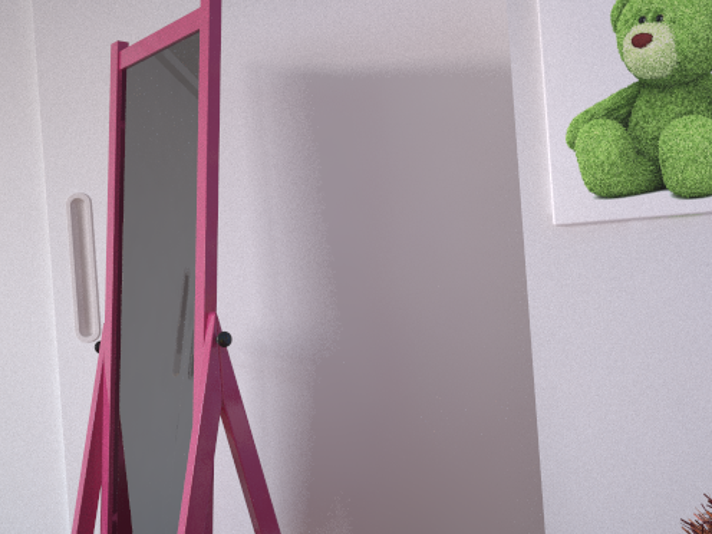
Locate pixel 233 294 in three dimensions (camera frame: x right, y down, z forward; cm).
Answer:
(-28, 6, 295)

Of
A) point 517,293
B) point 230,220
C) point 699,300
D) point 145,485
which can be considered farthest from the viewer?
point 230,220

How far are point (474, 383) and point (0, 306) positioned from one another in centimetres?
117

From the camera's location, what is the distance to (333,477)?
2.87m

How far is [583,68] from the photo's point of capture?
7.66 feet

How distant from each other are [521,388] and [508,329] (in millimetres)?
131

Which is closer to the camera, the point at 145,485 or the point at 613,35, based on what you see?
the point at 613,35

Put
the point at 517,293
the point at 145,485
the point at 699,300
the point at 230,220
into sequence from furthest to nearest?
the point at 230,220
the point at 517,293
the point at 145,485
the point at 699,300

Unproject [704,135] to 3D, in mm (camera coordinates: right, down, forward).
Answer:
(631, -240, 2267)

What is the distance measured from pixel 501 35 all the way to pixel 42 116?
3.64 feet

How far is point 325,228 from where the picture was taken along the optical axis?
9.47 ft

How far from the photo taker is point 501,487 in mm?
2752

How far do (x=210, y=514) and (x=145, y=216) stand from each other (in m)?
0.65

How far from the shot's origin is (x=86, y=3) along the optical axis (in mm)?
3072

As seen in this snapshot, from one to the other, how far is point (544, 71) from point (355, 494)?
3.49 feet

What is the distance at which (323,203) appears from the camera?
2889 mm

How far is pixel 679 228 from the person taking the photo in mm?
2292

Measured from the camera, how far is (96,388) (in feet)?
8.99

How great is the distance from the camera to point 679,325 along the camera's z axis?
2289mm

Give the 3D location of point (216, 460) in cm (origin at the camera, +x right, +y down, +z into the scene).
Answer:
(-32, 44, 295)

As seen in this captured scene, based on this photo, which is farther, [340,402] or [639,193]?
[340,402]

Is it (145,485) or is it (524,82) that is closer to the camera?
(524,82)

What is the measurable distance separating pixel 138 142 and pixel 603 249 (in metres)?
0.99
